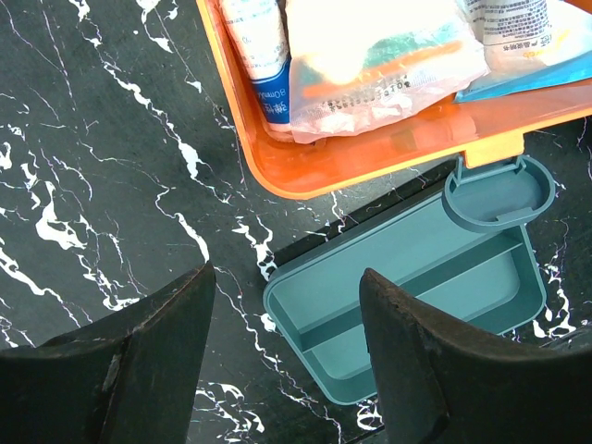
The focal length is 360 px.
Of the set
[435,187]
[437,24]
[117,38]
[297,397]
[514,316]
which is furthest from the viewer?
[297,397]

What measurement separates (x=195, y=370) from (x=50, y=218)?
0.234 metres

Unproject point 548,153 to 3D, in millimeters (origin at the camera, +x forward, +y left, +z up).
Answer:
(297, -215, 59)

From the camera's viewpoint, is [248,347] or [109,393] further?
[248,347]

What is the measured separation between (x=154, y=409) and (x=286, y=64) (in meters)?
0.179

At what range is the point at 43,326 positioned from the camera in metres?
0.320

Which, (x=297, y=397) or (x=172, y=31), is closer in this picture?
(x=172, y=31)

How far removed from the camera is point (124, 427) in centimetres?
7.2

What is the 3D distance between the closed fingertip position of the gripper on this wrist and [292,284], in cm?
17.6

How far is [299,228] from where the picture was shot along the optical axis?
0.999 ft

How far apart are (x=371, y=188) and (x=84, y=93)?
22.6 cm

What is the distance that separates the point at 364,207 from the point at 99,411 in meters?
0.263

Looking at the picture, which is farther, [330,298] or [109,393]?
[330,298]

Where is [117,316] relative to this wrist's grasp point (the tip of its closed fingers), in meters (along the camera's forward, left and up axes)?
(-0.059, 0.041, -0.004)

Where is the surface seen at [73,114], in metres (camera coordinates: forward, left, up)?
(0.259, 0.156, 0.080)

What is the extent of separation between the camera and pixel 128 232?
295 mm

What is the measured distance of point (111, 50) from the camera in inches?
9.72

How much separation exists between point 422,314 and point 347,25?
145mm

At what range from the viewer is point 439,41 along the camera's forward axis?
16.8 centimetres

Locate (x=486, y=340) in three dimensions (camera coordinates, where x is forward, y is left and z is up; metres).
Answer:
(0.073, -0.040, -0.024)

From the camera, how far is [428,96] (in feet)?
0.575

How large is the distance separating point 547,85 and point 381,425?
1.189 ft

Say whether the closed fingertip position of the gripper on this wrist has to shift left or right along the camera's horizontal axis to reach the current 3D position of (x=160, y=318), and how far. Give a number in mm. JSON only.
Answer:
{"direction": "left", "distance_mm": 30}

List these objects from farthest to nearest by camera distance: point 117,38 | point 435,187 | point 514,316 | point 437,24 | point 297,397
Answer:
point 297,397
point 514,316
point 435,187
point 117,38
point 437,24

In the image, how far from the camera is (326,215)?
30.3 cm

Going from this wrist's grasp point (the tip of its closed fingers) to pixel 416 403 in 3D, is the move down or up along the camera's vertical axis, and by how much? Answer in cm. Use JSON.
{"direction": "down", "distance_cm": 2.1}

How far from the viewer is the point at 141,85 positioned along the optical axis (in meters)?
0.256
